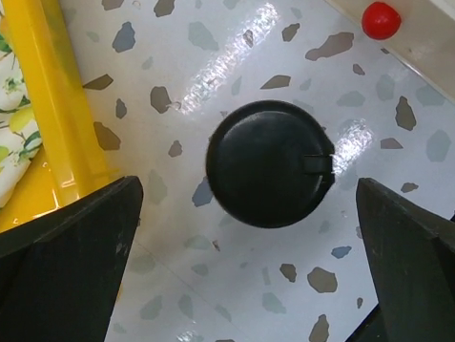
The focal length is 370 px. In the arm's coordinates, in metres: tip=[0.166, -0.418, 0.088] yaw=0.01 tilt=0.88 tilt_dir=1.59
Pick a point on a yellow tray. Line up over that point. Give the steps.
Yellow tray: pixel (68, 170)
Spot straight below the gripper: (247, 186)
Error right in the picture ≈ -0.077 m
Error up in the picture ≈ 0.005 m
Picture right, in the arm's axes = (cos(yaw), sin(yaw)) = (cos(0.01), sin(0.01)) = (1.000, 0.010)
Picture up, in the arm's axes = (-sin(yaw), cos(yaw)) = (-0.010, 1.000)
Move = error right × picture right + error up × picture up = -0.077 × (1.000, 0.010) + 0.005 × (-0.010, 1.000) = (-0.077, 0.004) m
Target = tip + move = (0.166, -0.418) + (-0.077, 0.004) = (0.089, -0.414) m
Distance to move = √((-0.077)² + 0.004²) = 0.077 m
Already lined up (within 0.02 m)? 0.077 ≥ 0.02, so no
